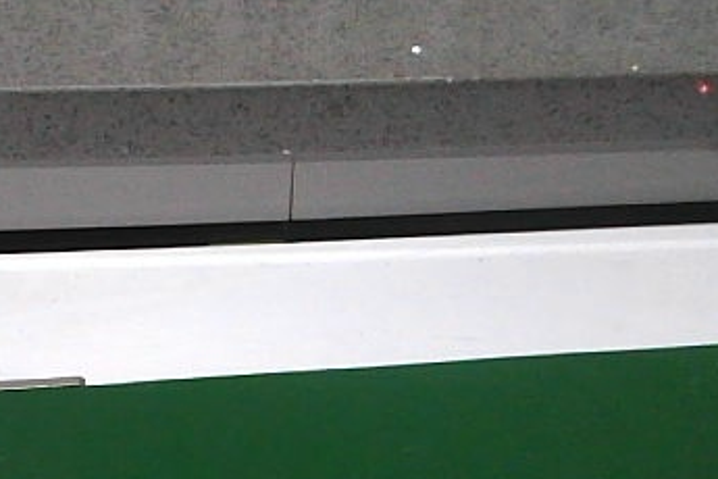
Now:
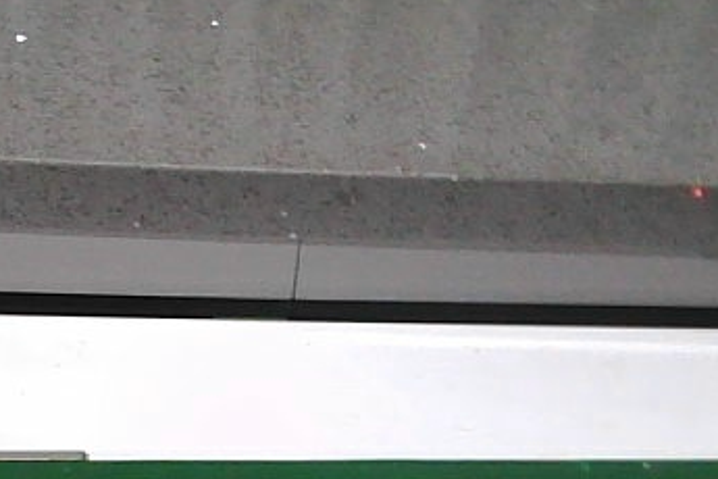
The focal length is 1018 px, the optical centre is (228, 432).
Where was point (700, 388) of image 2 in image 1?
[713, 284]
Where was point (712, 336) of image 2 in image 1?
out of view
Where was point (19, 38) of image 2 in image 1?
out of view
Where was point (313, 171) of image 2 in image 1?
[302, 82]
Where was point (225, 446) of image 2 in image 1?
[229, 371]
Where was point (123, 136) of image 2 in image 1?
[105, 59]
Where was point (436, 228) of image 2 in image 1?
[433, 135]
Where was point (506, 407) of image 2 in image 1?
[514, 315]
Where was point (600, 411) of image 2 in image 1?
[611, 313]
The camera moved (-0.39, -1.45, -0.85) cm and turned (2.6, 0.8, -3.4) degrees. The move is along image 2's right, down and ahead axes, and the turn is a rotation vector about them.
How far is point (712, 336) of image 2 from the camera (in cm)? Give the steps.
Match in image 1: out of view, so can't triangulate
Depth ≈ 59.9 cm
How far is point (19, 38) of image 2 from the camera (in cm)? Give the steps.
Match in image 1: out of view, so can't triangulate
Depth ≈ 58.4 cm
